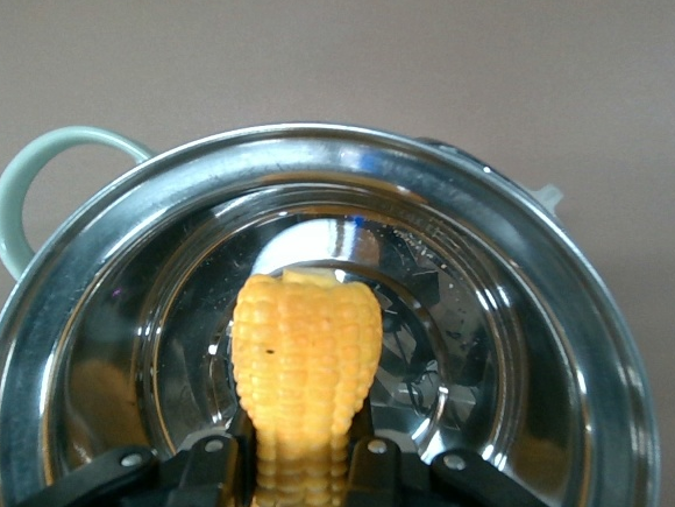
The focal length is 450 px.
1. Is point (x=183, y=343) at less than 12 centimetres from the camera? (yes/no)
No
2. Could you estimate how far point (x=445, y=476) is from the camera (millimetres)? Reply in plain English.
Relative to the camera, point (x=445, y=476) sits at a depth of 105 millimetres.
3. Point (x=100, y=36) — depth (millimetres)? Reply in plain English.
The depth of point (x=100, y=36) is 289 millimetres.
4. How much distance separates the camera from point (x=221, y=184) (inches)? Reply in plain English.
Looking through the camera, point (x=221, y=184) is about 6.3 inches away.
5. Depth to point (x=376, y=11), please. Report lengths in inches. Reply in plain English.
The camera sees point (x=376, y=11) at a depth of 10.9 inches.
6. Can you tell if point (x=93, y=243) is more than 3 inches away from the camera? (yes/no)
Yes
